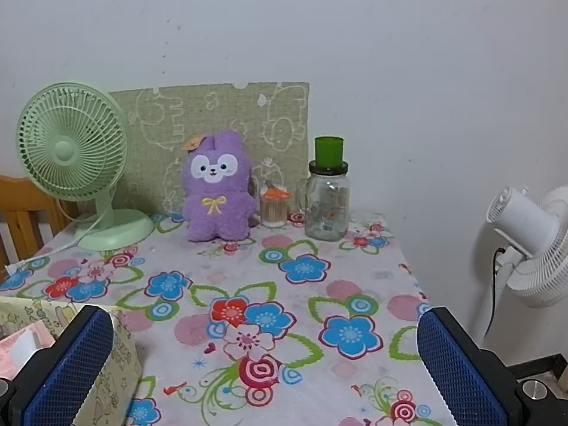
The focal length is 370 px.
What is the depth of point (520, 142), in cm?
73.2
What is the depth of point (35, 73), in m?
0.718
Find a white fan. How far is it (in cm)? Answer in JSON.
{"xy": [554, 239], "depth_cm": 59.2}
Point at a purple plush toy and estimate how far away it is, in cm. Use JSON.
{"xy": [218, 203], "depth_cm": 67.9}
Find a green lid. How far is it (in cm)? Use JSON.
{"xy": [328, 149], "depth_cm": 63.4}
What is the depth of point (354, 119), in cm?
74.5
